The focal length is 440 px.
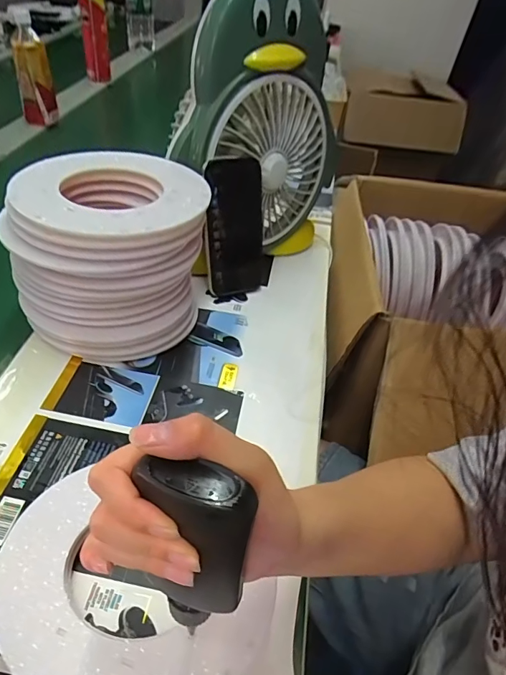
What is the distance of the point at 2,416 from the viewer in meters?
0.403

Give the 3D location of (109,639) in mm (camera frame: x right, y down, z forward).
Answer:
(-91, 190, 234)

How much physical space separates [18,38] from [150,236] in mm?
935

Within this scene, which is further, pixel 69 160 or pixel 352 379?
pixel 352 379

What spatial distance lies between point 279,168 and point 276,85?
0.081 metres

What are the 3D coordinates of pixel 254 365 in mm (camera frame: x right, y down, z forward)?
(-1, 38, 517)

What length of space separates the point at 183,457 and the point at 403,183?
79.4cm

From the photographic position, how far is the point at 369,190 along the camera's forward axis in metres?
0.879

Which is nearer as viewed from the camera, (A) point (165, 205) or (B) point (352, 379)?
(A) point (165, 205)

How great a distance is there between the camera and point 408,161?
2404 millimetres

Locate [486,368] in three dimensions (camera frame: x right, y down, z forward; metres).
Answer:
(0.216, 0.037, 0.447)

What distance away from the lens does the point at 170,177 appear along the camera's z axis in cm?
52.3

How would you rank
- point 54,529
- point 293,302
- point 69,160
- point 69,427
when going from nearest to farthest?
point 54,529, point 69,427, point 69,160, point 293,302

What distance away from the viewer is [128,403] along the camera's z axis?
1.452 feet

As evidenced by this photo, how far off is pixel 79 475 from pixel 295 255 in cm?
50.2

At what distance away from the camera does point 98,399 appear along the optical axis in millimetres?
439

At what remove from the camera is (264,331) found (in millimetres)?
578

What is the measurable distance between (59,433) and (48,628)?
19.6cm

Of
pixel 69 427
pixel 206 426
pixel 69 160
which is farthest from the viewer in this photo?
pixel 69 160

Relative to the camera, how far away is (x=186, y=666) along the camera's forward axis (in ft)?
0.747

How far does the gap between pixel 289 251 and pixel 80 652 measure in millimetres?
610

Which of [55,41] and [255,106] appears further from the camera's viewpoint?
[55,41]

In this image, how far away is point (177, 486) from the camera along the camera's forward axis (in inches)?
6.56
